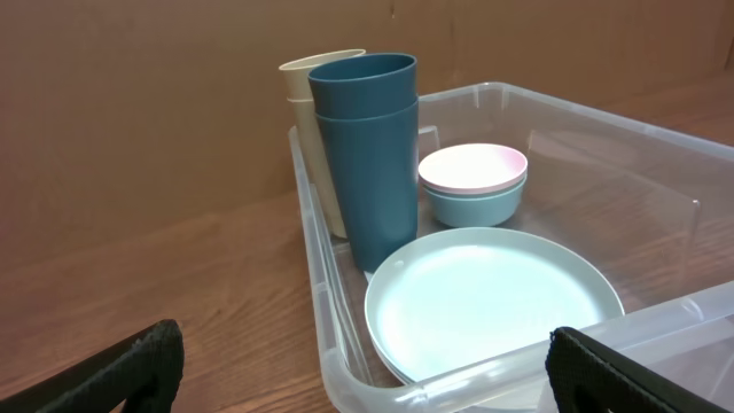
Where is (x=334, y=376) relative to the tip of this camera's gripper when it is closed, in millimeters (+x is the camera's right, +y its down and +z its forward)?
(-12, 31, 47)

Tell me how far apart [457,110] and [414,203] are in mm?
177

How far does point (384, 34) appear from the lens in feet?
1.867

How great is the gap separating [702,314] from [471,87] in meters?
0.376

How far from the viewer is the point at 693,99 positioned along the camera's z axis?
2.256 feet

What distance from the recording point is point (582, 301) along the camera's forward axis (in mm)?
294

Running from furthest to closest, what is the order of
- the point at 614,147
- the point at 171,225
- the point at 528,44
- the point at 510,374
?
the point at 528,44
the point at 171,225
the point at 614,147
the point at 510,374

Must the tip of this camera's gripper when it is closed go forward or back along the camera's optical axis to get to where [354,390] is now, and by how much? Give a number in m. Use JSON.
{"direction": "forward", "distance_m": 0.041}

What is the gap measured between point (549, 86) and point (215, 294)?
67.5cm

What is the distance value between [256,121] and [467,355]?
0.446m

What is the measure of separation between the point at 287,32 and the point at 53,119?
32.8cm

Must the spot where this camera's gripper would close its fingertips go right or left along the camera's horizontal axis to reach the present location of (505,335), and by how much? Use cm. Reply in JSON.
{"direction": "right", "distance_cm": 10.3}

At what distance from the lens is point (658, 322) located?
0.154 metres

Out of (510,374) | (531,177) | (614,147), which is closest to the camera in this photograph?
(510,374)

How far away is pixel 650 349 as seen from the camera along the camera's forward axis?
151 mm

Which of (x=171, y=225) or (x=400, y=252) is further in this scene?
(x=171, y=225)

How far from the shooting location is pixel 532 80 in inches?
26.94

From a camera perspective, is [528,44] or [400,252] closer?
[400,252]

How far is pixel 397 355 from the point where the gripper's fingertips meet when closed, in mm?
194

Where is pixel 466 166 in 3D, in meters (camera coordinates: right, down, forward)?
(0.110, -0.046, 0.421)

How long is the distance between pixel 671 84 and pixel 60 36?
1081 mm

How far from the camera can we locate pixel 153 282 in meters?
0.447

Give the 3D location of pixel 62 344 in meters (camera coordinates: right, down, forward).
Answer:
(-0.311, 0.139, 0.374)

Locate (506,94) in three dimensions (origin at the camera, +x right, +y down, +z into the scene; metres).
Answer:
(0.168, -0.139, 0.455)

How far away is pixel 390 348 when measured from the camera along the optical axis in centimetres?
27.7

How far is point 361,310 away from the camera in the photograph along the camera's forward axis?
34.9 cm

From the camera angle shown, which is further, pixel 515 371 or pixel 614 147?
pixel 614 147
